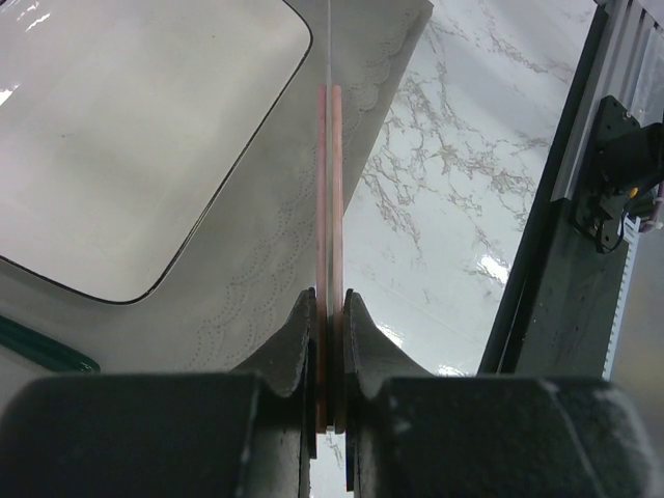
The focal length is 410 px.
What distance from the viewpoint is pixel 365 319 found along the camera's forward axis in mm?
113

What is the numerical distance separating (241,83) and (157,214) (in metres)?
0.117

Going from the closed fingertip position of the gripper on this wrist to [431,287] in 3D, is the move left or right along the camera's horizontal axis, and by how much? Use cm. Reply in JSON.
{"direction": "right", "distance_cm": 8.4}

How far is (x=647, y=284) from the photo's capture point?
49.0 centimetres

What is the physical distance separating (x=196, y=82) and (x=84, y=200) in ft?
0.367

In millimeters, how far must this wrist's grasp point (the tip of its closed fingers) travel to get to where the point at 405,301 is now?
209

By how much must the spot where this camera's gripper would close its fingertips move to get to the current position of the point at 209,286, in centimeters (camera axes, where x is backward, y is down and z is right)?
(-12.7, 0.6, -8.6)

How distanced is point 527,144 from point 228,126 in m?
0.329

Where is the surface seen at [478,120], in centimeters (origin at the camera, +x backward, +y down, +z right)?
(-42.0, -13.4, 14.6)

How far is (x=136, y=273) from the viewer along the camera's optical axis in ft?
0.782

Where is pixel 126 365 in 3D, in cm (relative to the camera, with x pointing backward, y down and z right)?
(-24.8, 7.1, -13.0)

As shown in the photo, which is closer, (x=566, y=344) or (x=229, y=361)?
(x=229, y=361)

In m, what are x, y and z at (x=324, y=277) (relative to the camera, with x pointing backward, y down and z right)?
(-0.131, 0.009, -0.004)

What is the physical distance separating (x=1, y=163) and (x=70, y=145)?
0.118 ft

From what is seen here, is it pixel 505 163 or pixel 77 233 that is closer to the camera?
pixel 77 233

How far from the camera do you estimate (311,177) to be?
0.319 m

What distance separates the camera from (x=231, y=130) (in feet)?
0.926

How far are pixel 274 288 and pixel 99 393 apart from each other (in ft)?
0.856

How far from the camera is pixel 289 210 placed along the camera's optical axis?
0.308 metres

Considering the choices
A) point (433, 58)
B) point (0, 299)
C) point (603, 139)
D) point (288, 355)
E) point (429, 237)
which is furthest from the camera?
point (603, 139)

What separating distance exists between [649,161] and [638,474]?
1.680 ft

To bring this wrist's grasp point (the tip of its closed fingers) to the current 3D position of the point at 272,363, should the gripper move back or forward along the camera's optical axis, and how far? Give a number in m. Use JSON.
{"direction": "back", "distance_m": 0.066}

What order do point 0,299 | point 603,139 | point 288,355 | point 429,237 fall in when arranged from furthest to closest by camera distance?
point 603,139 → point 429,237 → point 0,299 → point 288,355

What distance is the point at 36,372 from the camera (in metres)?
0.228

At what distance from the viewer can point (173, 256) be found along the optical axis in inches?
9.61

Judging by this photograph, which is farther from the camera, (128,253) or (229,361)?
(229,361)

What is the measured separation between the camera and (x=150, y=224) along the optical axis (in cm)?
25.7
